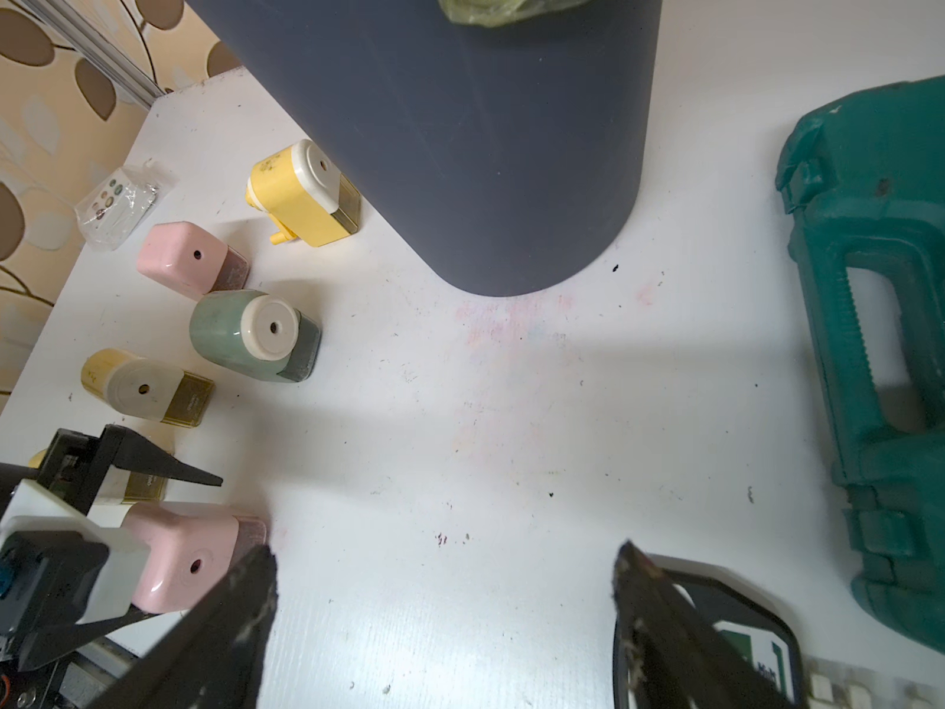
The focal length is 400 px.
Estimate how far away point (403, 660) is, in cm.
25.3
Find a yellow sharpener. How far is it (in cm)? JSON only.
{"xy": [299, 188], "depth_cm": 34.3}
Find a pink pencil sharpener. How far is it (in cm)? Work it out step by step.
Position in the image: (188, 259)
Endpoints: (179, 292), (209, 233)
Span in the image = sqrt((209 - 179)^2 + (292 - 233)^2) = 66 px
Real span ≈ 6.4 cm
Distance = focal length * real span / span in the image = 400 * 6.4 / 66 = 38.8 cm
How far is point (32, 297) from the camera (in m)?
0.632
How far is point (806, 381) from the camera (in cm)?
21.8
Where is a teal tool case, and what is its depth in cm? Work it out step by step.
Position in the image: (889, 166)
Endpoints: (888, 85), (888, 625)
Span in the image = 625 - 85 = 540 px
Real span ≈ 23.3 cm
Distance = focal length * real span / span in the image = 400 * 23.3 / 540 = 17.3 cm
